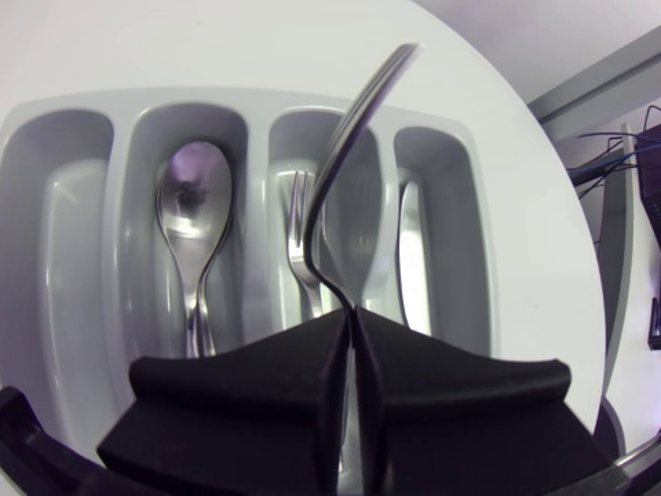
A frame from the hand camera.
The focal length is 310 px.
Does the camera see the spoon at (189, 193) from a shorter distance than the spot at pixel (554, 292)?
A) No B) Yes
B
Which is nearer in depth, the spot at pixel (216, 160) or the spot at pixel (302, 285)?
A) the spot at pixel (216, 160) B) the spot at pixel (302, 285)
A
Where along the depth axis is the spot at pixel (380, 58), counting from the camera?
A) 10.2 cm B) 6.7 cm C) 23.9 cm D) 15.6 cm
C
Depth of the spot at pixel (159, 327) from the viewer?
A) 15.0 cm B) 35.8 cm C) 23.2 cm D) 55.5 cm
A
I'm trying to figure out if the spot at pixel (496, 210) or the spot at pixel (501, 72) is closer to the camera. Which?
A) the spot at pixel (501, 72) B) the spot at pixel (496, 210)
B
In the actual world, the spot at pixel (496, 210) is how far from the spoon at (189, 193)?
A) 14.0 cm B) 42.8 cm C) 24.5 cm D) 8.0 cm
C
